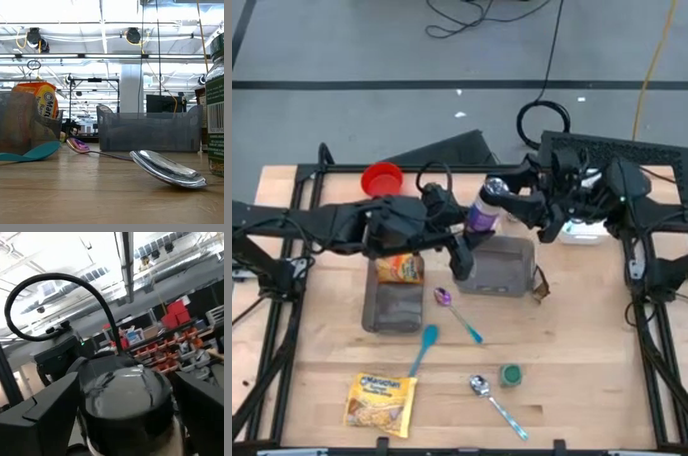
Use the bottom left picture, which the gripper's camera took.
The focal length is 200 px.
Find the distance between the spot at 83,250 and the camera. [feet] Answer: 11.7
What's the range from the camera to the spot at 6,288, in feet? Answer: 11.9
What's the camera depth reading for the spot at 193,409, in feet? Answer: 0.3
